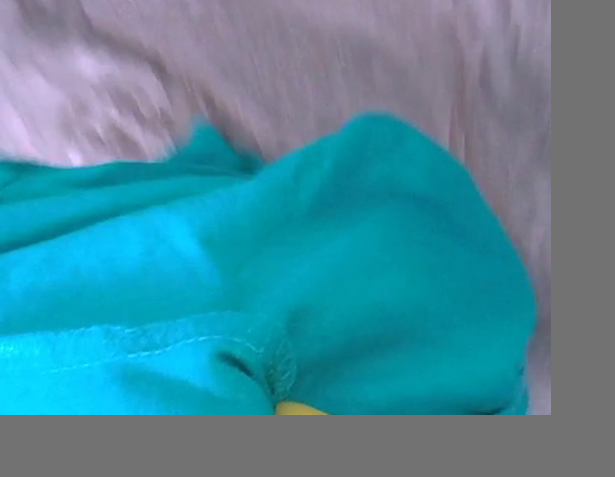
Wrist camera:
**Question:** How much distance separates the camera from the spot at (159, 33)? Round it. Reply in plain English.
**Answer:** I'd say 0.34 meters.

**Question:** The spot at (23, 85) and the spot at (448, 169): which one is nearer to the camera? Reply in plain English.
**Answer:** It looks like the spot at (448, 169) is nearer.

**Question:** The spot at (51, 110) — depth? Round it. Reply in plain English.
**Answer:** Roughly 0.37 meters.

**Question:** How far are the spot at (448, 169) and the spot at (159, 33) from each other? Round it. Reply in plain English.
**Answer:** Close to 0.23 meters.

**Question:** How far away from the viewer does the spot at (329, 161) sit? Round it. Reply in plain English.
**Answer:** Approximately 0.14 meters.

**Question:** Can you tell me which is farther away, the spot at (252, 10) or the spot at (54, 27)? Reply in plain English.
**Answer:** The spot at (54, 27), it's more distant.

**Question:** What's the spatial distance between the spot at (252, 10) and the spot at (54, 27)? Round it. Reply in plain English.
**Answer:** That's roughly 0.16 meters.

